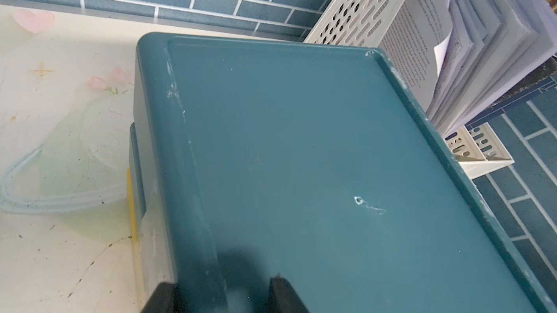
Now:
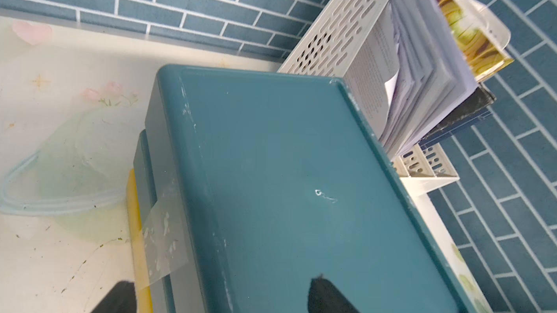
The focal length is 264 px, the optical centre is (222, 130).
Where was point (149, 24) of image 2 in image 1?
[157, 7]
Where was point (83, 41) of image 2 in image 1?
[88, 27]
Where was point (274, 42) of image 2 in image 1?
[293, 19]
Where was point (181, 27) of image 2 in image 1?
[191, 7]
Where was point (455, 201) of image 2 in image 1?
[506, 188]
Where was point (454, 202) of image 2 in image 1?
[505, 189]
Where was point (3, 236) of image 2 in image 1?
[5, 236]
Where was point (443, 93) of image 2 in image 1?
[515, 53]
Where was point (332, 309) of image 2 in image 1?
on the gripper
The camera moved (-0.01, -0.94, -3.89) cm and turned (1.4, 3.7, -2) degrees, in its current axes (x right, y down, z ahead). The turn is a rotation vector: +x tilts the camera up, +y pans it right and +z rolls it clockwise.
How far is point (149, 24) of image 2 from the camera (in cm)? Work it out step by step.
In image 1: (157, 7)
Lens distortion: small, but non-square pixels can throw off triangulation
Depth by eye ≈ 52.4 cm
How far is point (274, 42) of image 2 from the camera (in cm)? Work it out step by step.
In image 1: (293, 19)
Lens distortion: small, but non-square pixels can throw off triangulation
Depth by eye ≈ 62.3 cm
